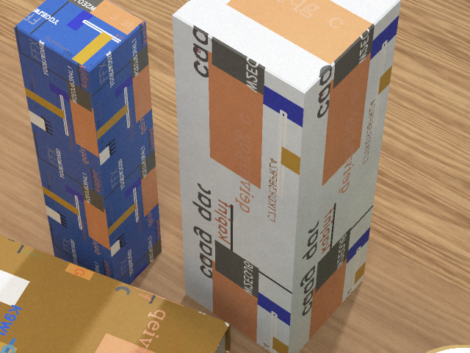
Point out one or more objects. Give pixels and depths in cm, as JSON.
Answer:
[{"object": "box", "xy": [93, 133], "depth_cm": 64.0}]

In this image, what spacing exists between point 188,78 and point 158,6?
4.750ft

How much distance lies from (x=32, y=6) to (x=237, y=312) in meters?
1.383

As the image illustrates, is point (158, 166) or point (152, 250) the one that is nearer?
point (152, 250)

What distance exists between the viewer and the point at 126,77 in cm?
63.5

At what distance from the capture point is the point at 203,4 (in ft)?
1.917

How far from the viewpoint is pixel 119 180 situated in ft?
2.235

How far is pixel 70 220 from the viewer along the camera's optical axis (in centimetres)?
72.1

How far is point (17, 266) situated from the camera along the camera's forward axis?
730 millimetres

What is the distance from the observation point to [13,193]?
79.3 cm

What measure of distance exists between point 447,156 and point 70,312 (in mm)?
1214

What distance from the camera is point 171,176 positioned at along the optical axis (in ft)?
2.627

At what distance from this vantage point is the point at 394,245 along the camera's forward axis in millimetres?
1773

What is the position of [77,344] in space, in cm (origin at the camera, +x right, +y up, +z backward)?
(-8.0, -8.5, -70.0)

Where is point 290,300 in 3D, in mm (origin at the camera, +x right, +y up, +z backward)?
(27, -61, -676)

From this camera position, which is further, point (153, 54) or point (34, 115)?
point (153, 54)

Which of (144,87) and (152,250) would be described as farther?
(152,250)

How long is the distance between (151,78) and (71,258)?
121.1 cm
